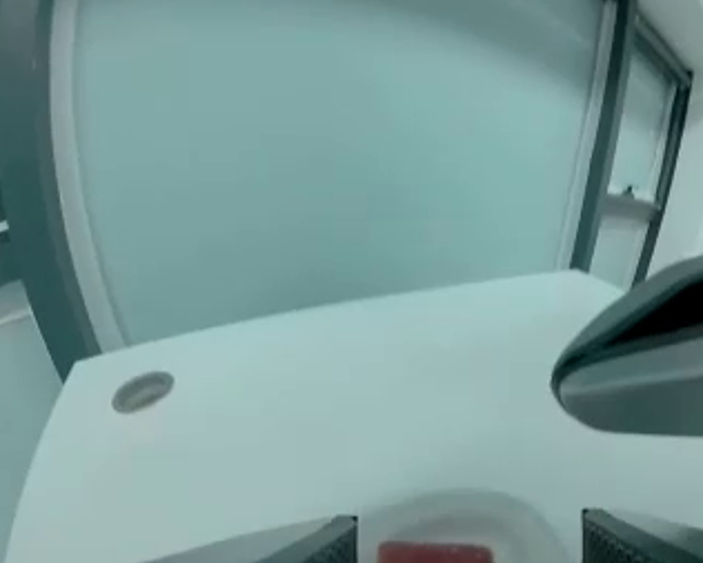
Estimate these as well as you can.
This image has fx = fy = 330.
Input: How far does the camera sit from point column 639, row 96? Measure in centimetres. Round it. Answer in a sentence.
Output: The depth is 112 cm.
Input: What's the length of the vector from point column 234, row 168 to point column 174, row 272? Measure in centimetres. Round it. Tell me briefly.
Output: About 24 cm apart.
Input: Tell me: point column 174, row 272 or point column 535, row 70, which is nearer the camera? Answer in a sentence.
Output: Point column 174, row 272 sits closer.
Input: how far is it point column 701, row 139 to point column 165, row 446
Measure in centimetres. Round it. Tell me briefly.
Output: Roughly 234 cm.
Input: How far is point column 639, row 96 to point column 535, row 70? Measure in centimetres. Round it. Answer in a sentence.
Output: It comes to 76 cm.
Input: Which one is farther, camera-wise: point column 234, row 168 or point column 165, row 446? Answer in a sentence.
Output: It would be point column 234, row 168.
